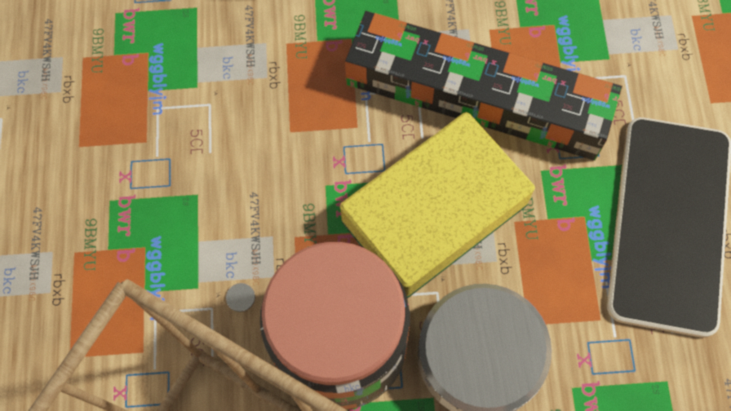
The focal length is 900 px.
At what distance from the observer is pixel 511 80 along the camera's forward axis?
631 millimetres

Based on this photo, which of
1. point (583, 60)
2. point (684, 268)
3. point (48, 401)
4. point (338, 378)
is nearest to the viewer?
point (48, 401)

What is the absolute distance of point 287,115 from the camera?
668 mm

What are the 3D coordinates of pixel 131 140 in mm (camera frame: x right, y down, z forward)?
(-173, -48, 663)

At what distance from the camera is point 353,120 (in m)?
0.67

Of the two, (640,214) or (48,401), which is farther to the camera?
(640,214)

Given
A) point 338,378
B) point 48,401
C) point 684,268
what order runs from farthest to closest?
1. point 684,268
2. point 338,378
3. point 48,401

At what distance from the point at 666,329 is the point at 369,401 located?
205 millimetres

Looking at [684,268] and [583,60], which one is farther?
[583,60]

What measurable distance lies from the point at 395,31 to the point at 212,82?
145 millimetres

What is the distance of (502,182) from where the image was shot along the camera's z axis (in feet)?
2.00

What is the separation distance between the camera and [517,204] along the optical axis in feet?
2.00

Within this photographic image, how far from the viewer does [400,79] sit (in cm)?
63.7

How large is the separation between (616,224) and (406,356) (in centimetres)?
17.5

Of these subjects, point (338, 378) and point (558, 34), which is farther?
point (558, 34)

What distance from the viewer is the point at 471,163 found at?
0.61 metres

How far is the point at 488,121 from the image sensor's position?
65.1 centimetres

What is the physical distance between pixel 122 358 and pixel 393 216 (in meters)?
0.21

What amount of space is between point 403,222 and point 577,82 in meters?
0.16

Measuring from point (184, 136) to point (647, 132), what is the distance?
338 mm

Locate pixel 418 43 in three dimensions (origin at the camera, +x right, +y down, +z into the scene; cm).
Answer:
(3.8, -11.6, 64.2)

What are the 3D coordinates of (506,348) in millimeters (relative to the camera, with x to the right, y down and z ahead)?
(90, 91, 571)

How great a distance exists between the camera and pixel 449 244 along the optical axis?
0.59 metres
